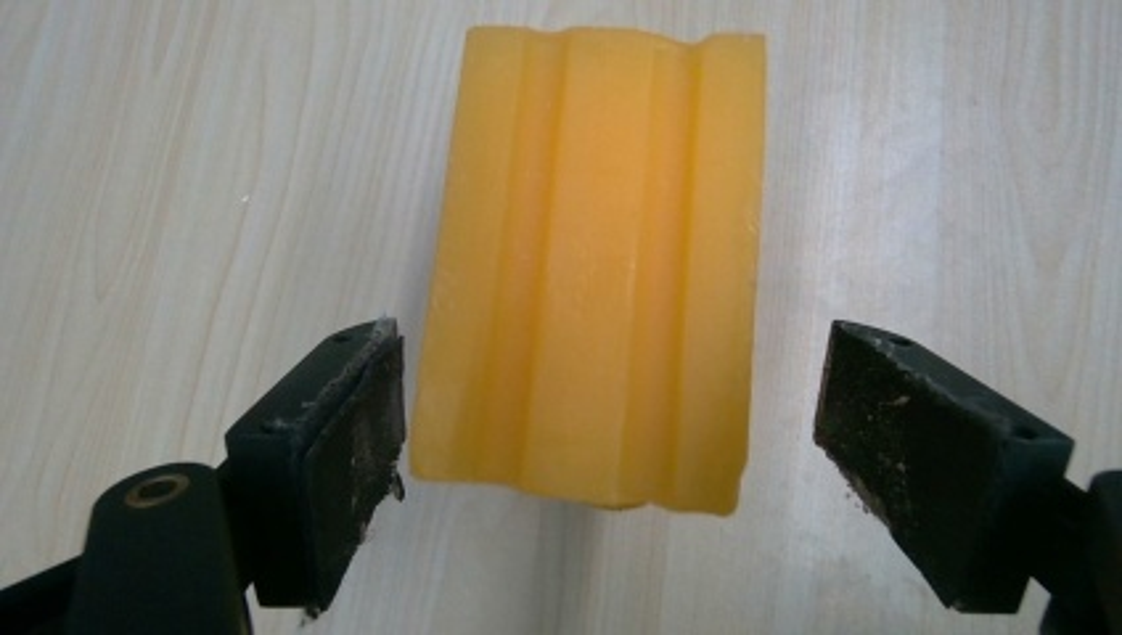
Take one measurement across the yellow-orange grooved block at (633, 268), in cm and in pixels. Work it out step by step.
Actual size: about 6.8 cm
Opposite edges: (436, 257), (756, 275)
Size in pixels = sqrt((756 - 436)^2 + (275 - 257)^2) = 321 px
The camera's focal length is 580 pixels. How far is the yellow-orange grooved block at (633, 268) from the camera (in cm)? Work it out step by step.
Depth = focal length * actual size / size in pixels = 580 * 6.8 / 321 = 12.3 cm
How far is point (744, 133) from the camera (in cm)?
12.5
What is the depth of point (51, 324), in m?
0.229
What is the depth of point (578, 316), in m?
0.121
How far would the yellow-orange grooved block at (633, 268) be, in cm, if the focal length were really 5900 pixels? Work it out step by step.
Depth = focal length * actual size / size in pixels = 5900 * 6.8 / 321 = 125.0 cm
